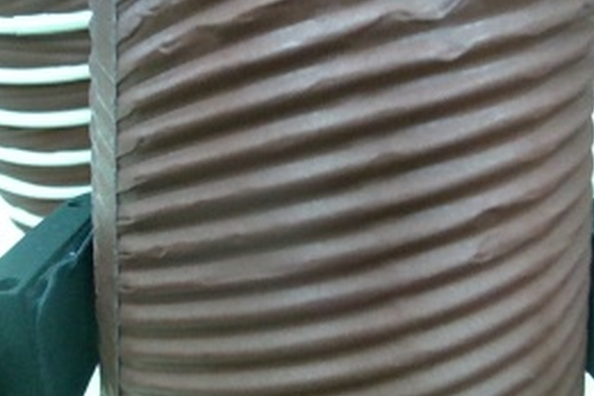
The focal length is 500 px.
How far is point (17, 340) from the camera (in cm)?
6.5
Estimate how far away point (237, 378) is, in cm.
5.8
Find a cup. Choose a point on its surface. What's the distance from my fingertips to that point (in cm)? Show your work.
Where the fingertips would meet: at (319, 212), depth ≈ 11.4 cm
Cup: at (342, 192), depth ≈ 5.3 cm
Ahead = object depth - fingertip depth = 5.3 - 11.4 = -6.1 cm
Right of the fingertips ≈ -0.3 cm
Down from the fingertips ≈ -0.6 cm
Distance = √(ahead² + right² + down²) = √((-6.1)² + (-0.3)² + (-0.6)²) = 6.1 cm
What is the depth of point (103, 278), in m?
0.069
